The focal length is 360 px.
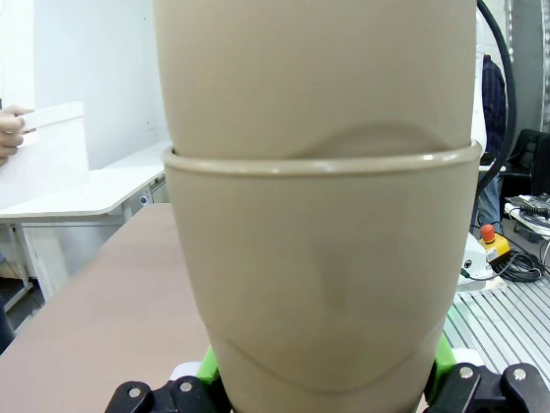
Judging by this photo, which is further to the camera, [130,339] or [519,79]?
[519,79]

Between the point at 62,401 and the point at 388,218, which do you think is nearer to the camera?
the point at 388,218

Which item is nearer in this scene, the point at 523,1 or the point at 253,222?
the point at 253,222

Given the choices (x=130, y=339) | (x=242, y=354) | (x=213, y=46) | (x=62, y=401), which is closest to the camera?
(x=213, y=46)

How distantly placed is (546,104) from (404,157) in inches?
147.71

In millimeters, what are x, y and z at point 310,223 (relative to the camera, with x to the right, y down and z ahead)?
(6, 3, 63)

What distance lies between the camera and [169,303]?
1.681 feet

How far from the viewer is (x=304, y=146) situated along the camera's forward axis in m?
0.06

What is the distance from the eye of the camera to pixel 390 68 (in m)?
0.06

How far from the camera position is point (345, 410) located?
8.1cm

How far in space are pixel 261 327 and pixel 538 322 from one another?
0.80 meters

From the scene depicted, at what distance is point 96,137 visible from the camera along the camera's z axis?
2.25 meters

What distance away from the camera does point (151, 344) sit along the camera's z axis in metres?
0.42

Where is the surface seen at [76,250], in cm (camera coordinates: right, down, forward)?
(-113.6, 24.4, 181.6)

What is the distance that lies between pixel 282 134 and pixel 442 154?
0.03m

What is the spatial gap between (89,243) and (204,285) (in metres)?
2.12

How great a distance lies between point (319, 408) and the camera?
8.1cm

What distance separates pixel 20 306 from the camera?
6.187ft

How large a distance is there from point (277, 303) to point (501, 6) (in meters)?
4.30

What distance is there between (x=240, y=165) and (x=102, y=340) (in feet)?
1.53

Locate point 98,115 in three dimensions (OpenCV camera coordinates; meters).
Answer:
(-1.247, -0.642, 2.255)

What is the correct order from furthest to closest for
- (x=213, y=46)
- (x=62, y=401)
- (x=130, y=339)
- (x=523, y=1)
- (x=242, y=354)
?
(x=523, y=1) > (x=130, y=339) > (x=62, y=401) > (x=242, y=354) > (x=213, y=46)

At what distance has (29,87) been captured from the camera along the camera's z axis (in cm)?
149.0
